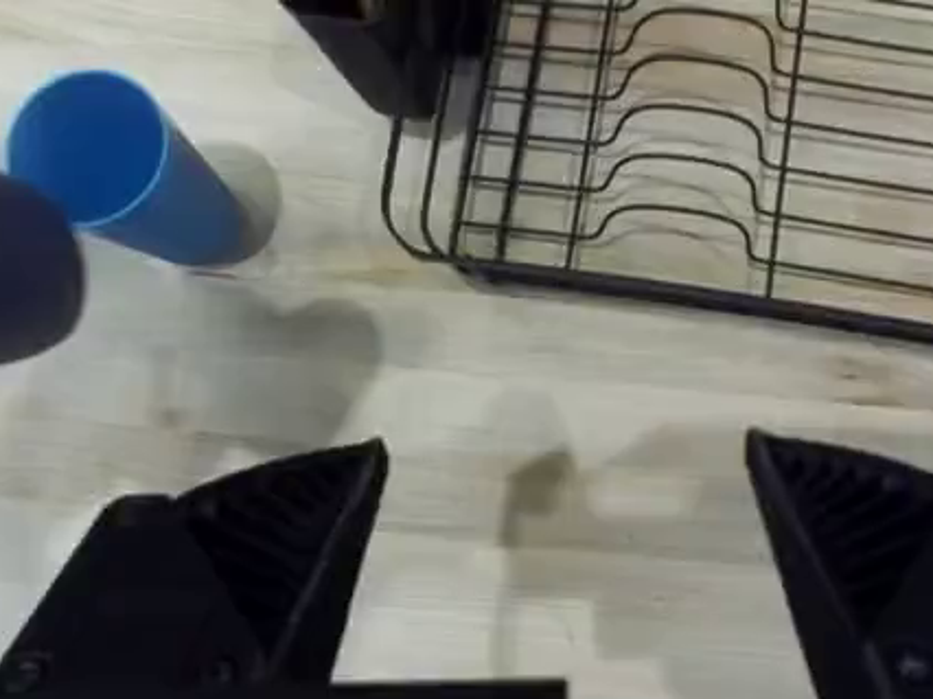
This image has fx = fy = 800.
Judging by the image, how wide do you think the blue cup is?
2.4 inches
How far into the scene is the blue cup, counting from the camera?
16.8 inches
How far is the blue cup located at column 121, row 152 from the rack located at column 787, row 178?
14.3 inches
